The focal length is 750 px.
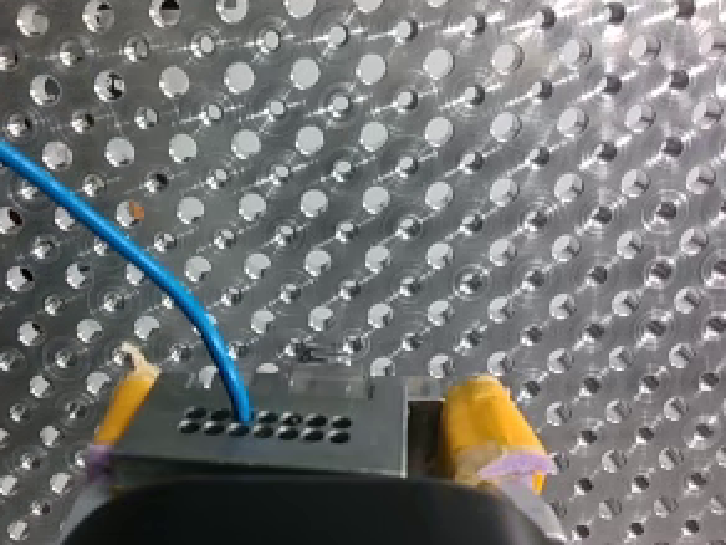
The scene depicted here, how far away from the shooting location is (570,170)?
0.792 feet

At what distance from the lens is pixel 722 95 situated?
0.236 m

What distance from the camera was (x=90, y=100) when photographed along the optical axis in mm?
227

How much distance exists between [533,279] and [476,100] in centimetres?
6.2

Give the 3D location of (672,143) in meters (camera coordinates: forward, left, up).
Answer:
(0.240, -0.094, 0.040)

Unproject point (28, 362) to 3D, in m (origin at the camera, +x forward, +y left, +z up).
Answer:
(0.253, 0.117, -0.031)

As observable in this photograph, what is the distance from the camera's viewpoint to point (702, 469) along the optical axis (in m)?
0.278

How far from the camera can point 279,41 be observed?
0.225m

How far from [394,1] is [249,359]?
0.408ft

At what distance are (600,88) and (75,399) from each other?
0.202 m

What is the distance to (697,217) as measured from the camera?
0.814 feet

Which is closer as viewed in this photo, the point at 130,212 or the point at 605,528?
the point at 130,212

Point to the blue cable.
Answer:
(60, 192)

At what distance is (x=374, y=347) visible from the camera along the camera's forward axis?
25.7 centimetres

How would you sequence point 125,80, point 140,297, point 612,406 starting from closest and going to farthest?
point 125,80, point 140,297, point 612,406

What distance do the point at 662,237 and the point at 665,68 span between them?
0.053m

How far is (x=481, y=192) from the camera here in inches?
9.53

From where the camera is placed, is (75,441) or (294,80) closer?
(294,80)
